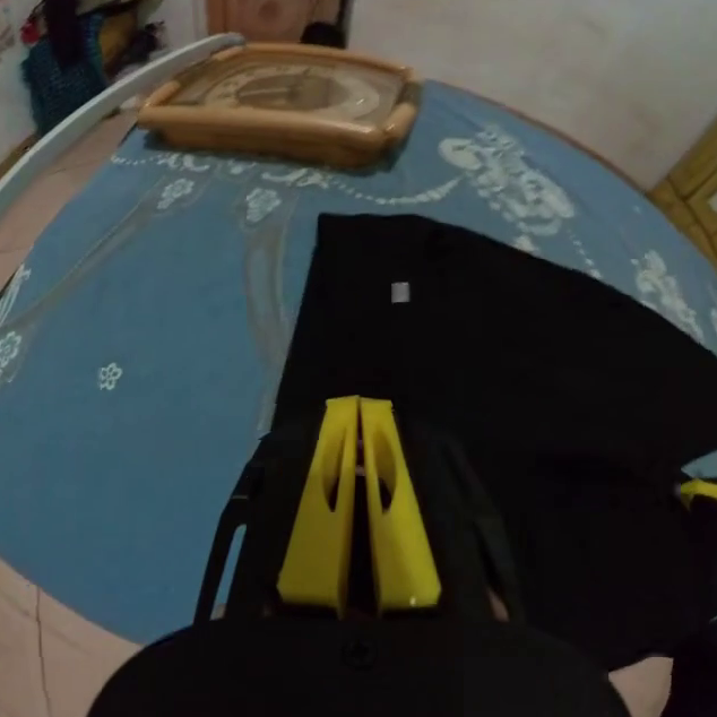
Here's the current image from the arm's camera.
**How far away from the viewer does pixel (608, 239) sit in mm?**
520 mm

**Which is nearer in depth, pixel (325, 281) or pixel (581, 253)?**
Pixel (325, 281)

**Does the camera see pixel (87, 537) at a greater distance than pixel (562, 344)? Reply YES or NO.**
NO

**pixel (291, 294) further from lens than pixel (561, 182)
Reply YES or NO.**
NO

**Estimate the real-world distance between pixel (87, 537) and pixel (325, 281). (in mm)**
349 mm

